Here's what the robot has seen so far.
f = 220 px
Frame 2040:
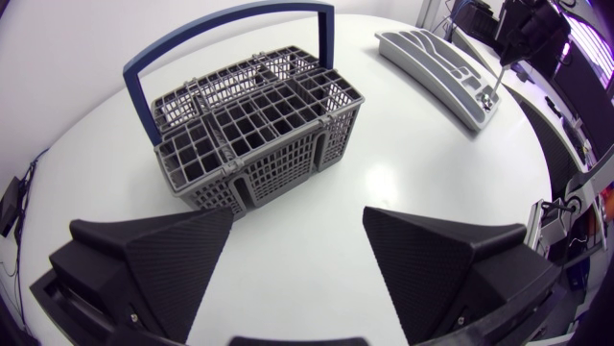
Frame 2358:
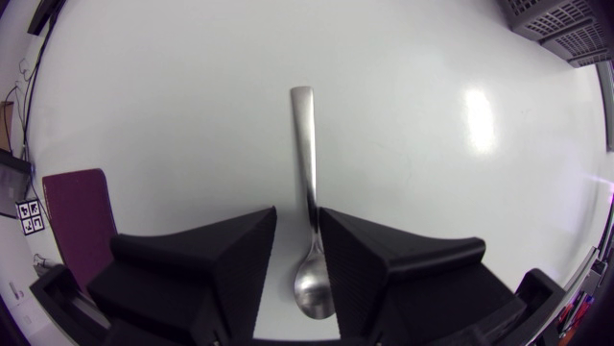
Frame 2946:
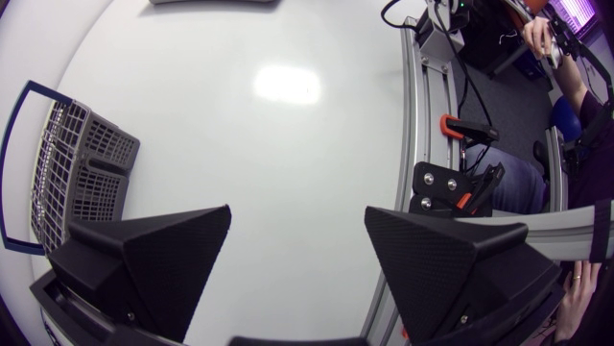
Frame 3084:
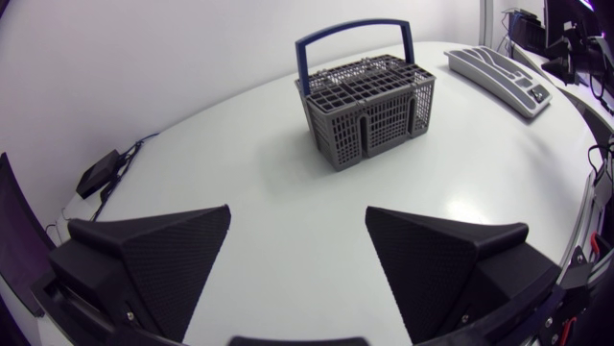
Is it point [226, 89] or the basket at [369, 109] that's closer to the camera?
basket at [369, 109]
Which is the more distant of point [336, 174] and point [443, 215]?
point [336, 174]
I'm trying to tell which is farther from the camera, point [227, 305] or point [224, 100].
point [224, 100]
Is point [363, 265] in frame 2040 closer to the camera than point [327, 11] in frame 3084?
yes
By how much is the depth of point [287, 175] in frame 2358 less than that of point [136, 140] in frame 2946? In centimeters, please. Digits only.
14.9
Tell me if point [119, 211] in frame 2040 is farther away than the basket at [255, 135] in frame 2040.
yes
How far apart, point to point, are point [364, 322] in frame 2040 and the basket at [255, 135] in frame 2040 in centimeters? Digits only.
24.8
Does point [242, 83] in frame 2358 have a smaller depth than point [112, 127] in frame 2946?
yes
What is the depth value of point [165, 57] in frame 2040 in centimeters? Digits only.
48.1
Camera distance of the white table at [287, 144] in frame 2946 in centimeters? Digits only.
27.8
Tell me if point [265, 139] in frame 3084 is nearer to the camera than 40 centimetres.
no
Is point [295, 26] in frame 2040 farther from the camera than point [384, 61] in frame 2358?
yes
